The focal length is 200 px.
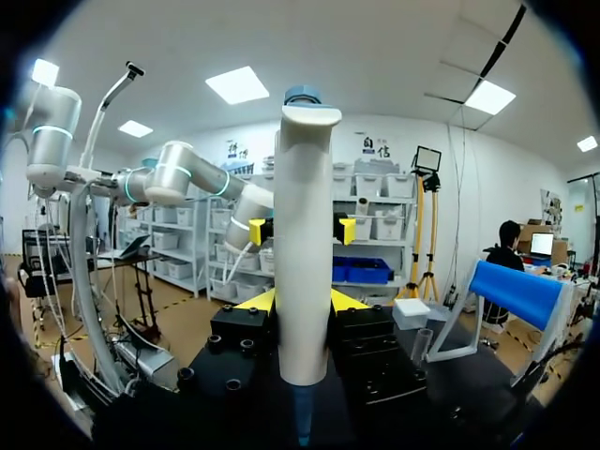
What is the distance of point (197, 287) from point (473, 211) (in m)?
3.95

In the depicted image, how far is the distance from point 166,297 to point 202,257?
813 mm

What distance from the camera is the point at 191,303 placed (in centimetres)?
203.8

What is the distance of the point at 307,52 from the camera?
53.21 inches

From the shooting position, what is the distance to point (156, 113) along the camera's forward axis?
2119 mm

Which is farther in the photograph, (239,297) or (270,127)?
(270,127)

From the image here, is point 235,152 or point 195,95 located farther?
point 235,152

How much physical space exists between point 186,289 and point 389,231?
283.6cm

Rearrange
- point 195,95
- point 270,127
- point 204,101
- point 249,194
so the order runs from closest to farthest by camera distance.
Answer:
point 249,194
point 195,95
point 204,101
point 270,127

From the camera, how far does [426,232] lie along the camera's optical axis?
2126mm

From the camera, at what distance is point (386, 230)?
1.78 m

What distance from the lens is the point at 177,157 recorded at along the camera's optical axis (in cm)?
46.9

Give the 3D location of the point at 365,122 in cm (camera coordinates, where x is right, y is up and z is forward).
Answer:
(83.7, 132.2, 239.2)

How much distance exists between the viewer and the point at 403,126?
7.450ft

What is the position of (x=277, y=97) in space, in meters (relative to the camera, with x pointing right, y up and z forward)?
(-0.330, 1.536, 2.166)

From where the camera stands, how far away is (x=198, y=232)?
260.8cm

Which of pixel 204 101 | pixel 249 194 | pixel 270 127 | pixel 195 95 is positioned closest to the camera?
pixel 249 194

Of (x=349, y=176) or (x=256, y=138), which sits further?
(x=256, y=138)

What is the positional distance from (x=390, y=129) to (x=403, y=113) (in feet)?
1.07

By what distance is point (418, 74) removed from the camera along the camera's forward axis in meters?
1.35

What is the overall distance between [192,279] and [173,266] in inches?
14.05

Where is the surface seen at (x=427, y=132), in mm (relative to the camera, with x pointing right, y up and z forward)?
(1740, 1210, 2187)

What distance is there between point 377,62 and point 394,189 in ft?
4.28
